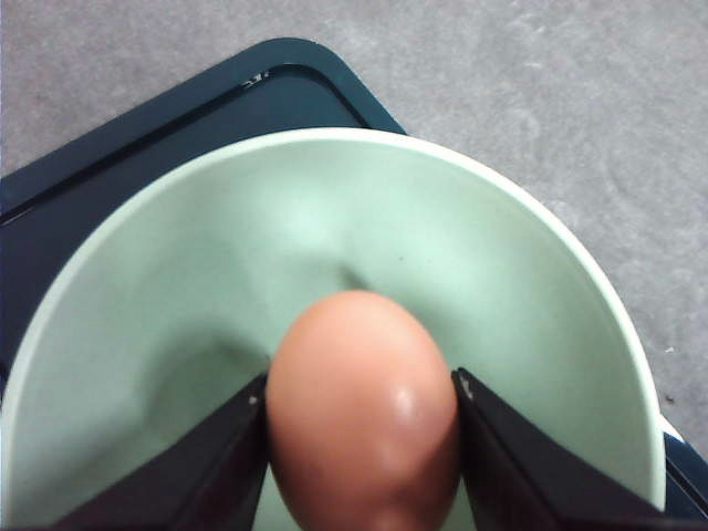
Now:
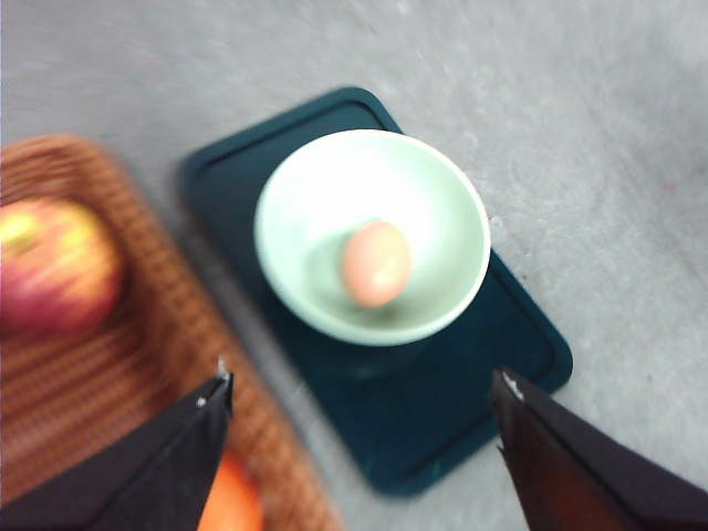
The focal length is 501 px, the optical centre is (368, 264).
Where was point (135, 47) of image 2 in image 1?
out of view
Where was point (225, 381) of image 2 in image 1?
on the gripper
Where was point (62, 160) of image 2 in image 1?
out of view
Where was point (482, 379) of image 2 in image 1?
out of view
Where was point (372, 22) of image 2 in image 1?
out of view
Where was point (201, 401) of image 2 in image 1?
on the gripper
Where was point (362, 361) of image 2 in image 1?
out of view
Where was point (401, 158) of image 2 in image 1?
[398, 191]
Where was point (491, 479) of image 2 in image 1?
out of view
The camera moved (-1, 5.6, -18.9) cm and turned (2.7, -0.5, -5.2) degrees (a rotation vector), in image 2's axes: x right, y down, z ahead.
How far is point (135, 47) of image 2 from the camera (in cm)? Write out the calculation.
In image 1: out of view, so can't triangulate
Estimated depth ≈ 38.7 cm
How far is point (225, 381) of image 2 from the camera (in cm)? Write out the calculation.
In image 1: it moves with the camera, so can't triangulate
Estimated depth ≈ 11.8 cm
